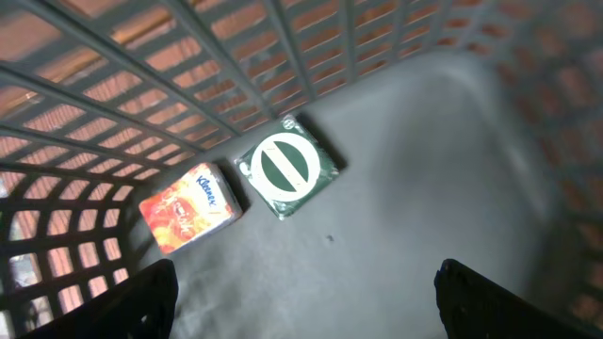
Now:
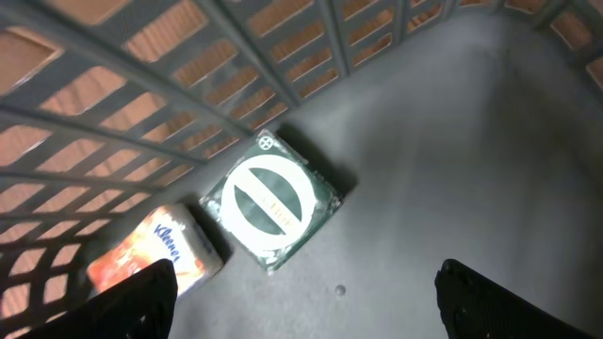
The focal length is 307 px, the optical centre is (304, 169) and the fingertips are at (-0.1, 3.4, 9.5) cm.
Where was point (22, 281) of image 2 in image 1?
[93, 206]
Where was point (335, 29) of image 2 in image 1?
[350, 51]
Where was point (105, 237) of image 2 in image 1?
[152, 183]
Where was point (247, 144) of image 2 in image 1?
[273, 124]
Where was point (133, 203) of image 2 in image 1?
[181, 159]
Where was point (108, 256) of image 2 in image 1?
[158, 196]
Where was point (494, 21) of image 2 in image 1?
[458, 58]
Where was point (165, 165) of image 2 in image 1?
[214, 131]
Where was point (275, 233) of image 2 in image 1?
[288, 190]
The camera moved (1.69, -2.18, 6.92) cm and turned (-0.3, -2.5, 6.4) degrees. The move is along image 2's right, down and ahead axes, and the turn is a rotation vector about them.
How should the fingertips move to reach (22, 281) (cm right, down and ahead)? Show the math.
Same point in image 1: (93, 206)
Lens distortion: small
Without the rotation = (93, 206) rotated by (0.3, 2.5, -6.4) degrees = (117, 225)
Disparity in x = 117 - 22 = 95 px
Pixels from centre = 117 - 304 = -187 px
Depth = (focal length × move right - pixels from centre × move ahead) / disparity = (307 × 1.69 - (-187) × 6.92) / 95 = (518.83 - (-1294.04)) / 95 = 1812.87 / 95 = 19.1 cm
Right of the camera ≈ -17.8 cm
Down from the camera ≈ 7.0 cm
From the fingertips = (right, down, depth) - fingertips = (-17.8, 7.0, 19.1) - (-0.1, 3.4, 9.5) = (-17.7, 3.6, 9.6) cm
Between the fingers? no
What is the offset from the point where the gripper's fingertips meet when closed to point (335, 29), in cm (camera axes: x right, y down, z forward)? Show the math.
Same point in image 1: (350, 51)
Lens distortion: small
Without the rotation = (350, 51) rotated by (0.3, 2.5, -6.4) degrees = (350, 43)
Disparity in x = 350 - 335 = 15 px
Pixels from centre = 350 - 304 = 46 px
Depth = (focal length × move right - pixels from centre × move ahead) / disparity = (307 × 1.69 - 46 × 6.92) / 15 = (518.83 - 318.32) / 15 = 200.51 / 15 = 13.4 cm
Right of the camera = (x - centre x) × depth / focal length = (335 - 304) × 13.4 / 307 = 1.4 cm
Down from the camera = (y - centre y) × depth / focal length = (29 - 169) × 13.4 / 307 = -6.1 cm
From the fingertips = (right, down, depth) - fingertips = (1.4, -6.1, 13.4) - (-0.1, 3.4, 9.5) = (1.5, -9.5, 3.9) cm
Between the fingers? no
